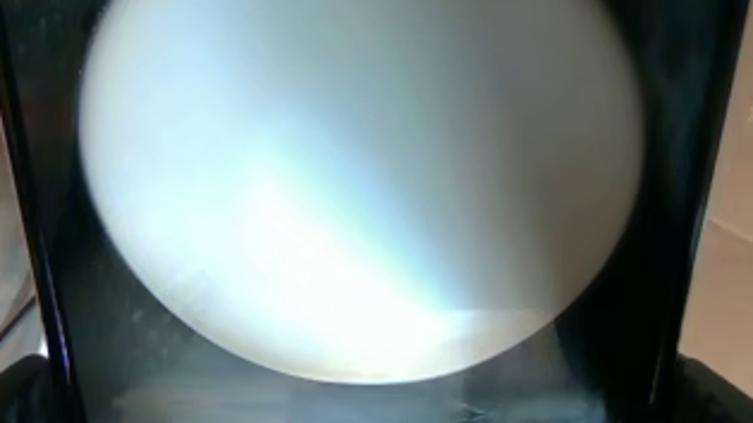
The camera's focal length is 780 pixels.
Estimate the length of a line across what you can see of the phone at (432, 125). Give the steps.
Actual size ≈ 7.2 cm
Endpoints: (3, 125), (720, 125)
Apparent size = 720 − 3 = 717 px
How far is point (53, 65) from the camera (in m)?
0.075
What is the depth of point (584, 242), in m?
0.081
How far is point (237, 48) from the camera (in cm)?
7.4
